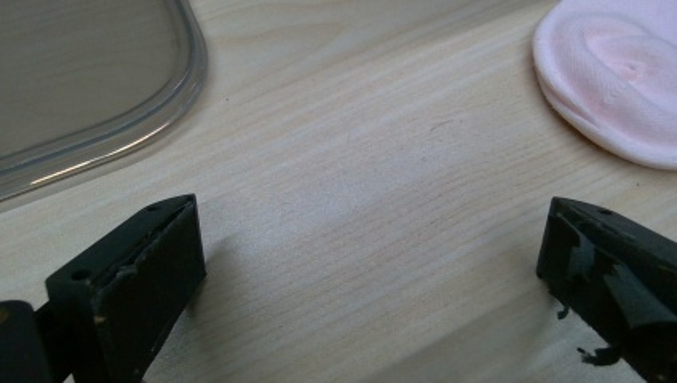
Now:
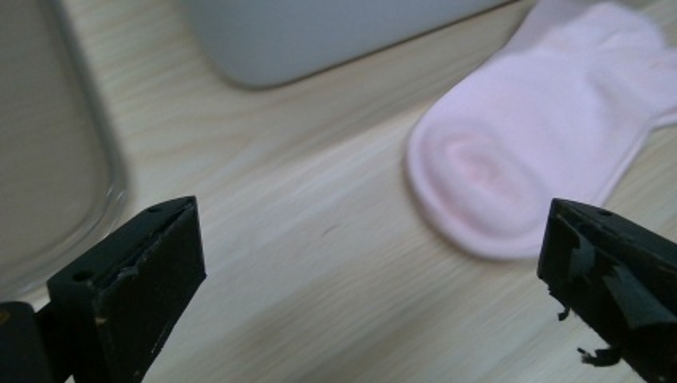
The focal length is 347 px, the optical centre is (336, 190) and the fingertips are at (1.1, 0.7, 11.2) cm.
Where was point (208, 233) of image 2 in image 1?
[295, 121]
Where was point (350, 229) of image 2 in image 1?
[466, 124]
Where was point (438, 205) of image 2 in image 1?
[578, 102]
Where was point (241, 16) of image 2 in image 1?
out of view
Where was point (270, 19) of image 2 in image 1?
out of view
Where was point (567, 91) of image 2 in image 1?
out of view
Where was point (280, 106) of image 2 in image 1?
out of view
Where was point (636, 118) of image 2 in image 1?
out of view
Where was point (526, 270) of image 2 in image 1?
out of view
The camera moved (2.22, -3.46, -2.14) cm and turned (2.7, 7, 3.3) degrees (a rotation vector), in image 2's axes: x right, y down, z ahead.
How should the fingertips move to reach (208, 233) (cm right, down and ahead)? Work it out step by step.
Same point in image 1: (295, 121)
Lens distortion: small
With the camera's turn undone = (295, 121) rotated by (-2.7, -7, -3.3) degrees = (248, 140)
Shift in y = 140 - 233 = -93 px
Pixels from centre = 140 - 190 = -50 px
Depth = (focal length × move down - pixels from centre × move ahead) / shift = (347 × (-3.46) - (-50) × (-2.14)) / (-93) = (-1200.62 - 107) / (-93) = -1307.62 / (-93) = 14.1 cm
Right of the camera = (x - centre x) × depth / focal length = (208 - 336) × 14.1 / 347 = -5.2 cm
Down from the camera = (y - centre y) × depth / focal length = (233 - 190) × 14.1 / 347 = 1.7 cm
Offset = (right, down, depth) - fingertips = (-5.2, 1.7, 14.1) - (1.1, 0.7, 11.2) = (-6.3, 1.0, 2.9) cm
Would the fingertips close on that exact spot? no
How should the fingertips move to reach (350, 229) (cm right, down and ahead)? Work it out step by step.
Same point in image 1: (466, 124)
Lens distortion: small
With the camera's turn undone = (466, 124) rotated by (-2.7, -7, -3.3) degrees = (415, 137)
Shift in y = 137 - 229 = -92 px
Pixels from centre = 137 - 190 = -53 px
Depth = (focal length × move down - pixels from centre × move ahead) / shift = (347 × (-3.46) - (-53) × (-2.14)) / (-92) = (-1200.62 - 113.42) / (-92) = -1314.04 / (-92) = 14.3 cm
Right of the camera = (x - centre x) × depth / focal length = (350 - 336) × 14.3 / 347 = 0.6 cm
Down from the camera = (y - centre y) × depth / focal length = (229 - 190) × 14.3 / 347 = 1.6 cm
Offset = (right, down, depth) - fingertips = (0.6, 1.6, 14.3) - (1.1, 0.7, 11.2) = (-0.5, 0.9, 3.1) cm
Would the fingertips close on that exact spot? no
